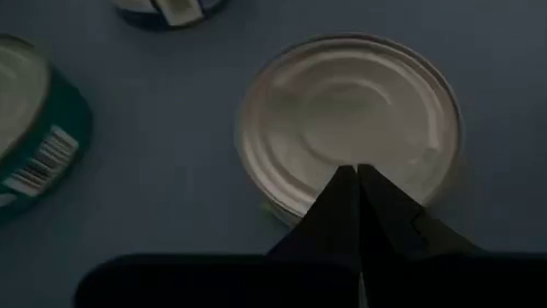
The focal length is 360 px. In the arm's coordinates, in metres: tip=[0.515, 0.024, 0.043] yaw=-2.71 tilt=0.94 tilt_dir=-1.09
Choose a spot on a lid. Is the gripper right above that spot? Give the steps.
Lid: pixel (349, 105)
Spot straight below the gripper: (350, 228)
Gap right in the picture: about 0.001 m
Gap up in the picture: about 0.035 m
Picture right, in the arm's axes = (cos(yaw), sin(yaw)) = (cos(-2.71), sin(-2.71)) = (-0.908, -0.418)
Picture up, in the arm's axes = (-sin(yaw), cos(yaw)) = (0.418, -0.908)
Move = gap right * picture right + gap up * picture up = 0.001 * (-0.908, -0.418) + 0.035 * (0.418, -0.908) = (0.014, -0.032) m
Goal = tip + move = (0.515, 0.024) + (0.014, -0.032) = (0.529, -0.008) m
Length of the move = sqrt(0.014^2 + (-0.032)^2) = 0.035 m
Lined up (within 0.02 m)? 0.035 >= 0.02, so no
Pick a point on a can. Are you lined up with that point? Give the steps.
Can: pixel (25, 108)
Spot straight below the gripper: (350, 228)
Gap right in the picture: about -0.134 m
Gap up in the picture: about 0.040 m
Picture right, in the arm's axes = (cos(yaw), sin(yaw)) = (cos(-2.71), sin(-2.71)) = (-0.908, -0.418)
Picture up, in the arm's axes = (-sin(yaw), cos(yaw)) = (0.418, -0.908)
Move = gap right * picture right + gap up * picture up = -0.134 * (-0.908, -0.418) + 0.040 * (0.418, -0.908) = (0.138, 0.020) m
Goal = tip + move = (0.515, 0.024) + (0.138, 0.020) = (0.653, 0.044) m
Length of the move = sqrt(0.138^2 + 0.020^2) = 0.139 m
Lined up (within 0.02 m)? 0.139 >= 0.02, so no
